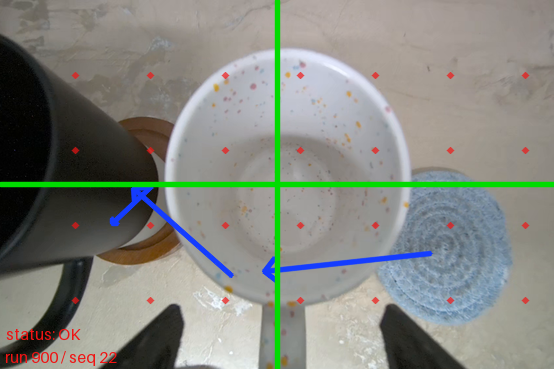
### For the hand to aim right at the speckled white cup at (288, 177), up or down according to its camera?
Up

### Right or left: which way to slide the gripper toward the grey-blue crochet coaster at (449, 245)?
Right

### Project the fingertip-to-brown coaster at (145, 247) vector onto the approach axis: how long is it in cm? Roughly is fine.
About 7 cm

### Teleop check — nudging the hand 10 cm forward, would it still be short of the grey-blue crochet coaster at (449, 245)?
No

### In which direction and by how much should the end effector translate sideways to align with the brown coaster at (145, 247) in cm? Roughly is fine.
Left 10 cm

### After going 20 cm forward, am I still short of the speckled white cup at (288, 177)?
No

